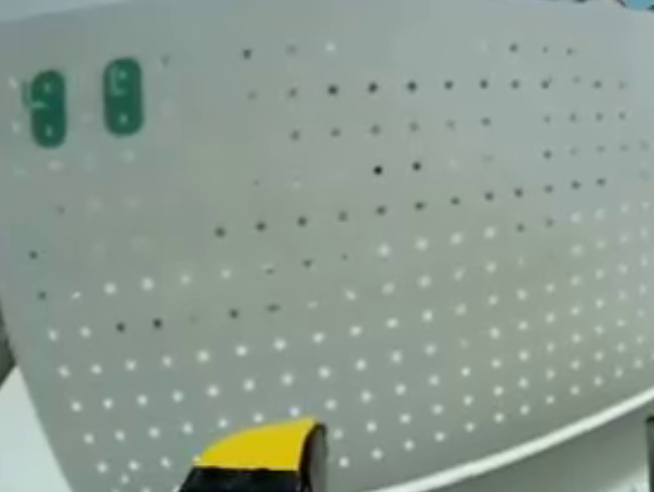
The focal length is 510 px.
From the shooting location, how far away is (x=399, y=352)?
34.5cm

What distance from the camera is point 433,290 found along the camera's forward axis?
34.0 centimetres

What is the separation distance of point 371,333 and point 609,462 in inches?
9.02

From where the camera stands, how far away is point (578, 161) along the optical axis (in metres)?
0.341

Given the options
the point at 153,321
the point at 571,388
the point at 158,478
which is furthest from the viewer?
the point at 571,388

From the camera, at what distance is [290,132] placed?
30.1cm

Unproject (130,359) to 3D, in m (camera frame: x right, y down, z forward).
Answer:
(-0.133, 0.075, 0.312)

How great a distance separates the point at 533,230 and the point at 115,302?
292 mm

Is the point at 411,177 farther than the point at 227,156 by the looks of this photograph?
Yes

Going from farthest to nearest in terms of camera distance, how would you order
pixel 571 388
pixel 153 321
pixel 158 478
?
pixel 571 388 → pixel 158 478 → pixel 153 321

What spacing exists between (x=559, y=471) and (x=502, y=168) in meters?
0.252

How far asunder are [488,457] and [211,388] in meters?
0.228

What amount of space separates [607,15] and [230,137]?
0.295 metres

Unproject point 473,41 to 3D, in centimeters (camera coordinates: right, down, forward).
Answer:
(9.3, -13.6, 30.7)

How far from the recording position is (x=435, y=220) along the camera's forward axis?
330 millimetres

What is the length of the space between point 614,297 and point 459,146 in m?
0.196

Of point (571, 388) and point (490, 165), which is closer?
point (490, 165)

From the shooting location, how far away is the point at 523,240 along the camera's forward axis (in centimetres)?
34.5

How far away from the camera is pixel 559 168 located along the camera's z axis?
339mm

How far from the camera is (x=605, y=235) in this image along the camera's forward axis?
1.179 ft

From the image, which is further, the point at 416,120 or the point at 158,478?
the point at 158,478

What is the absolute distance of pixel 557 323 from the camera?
0.368m

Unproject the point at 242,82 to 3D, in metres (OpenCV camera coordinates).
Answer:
(-0.054, -0.094, 0.289)
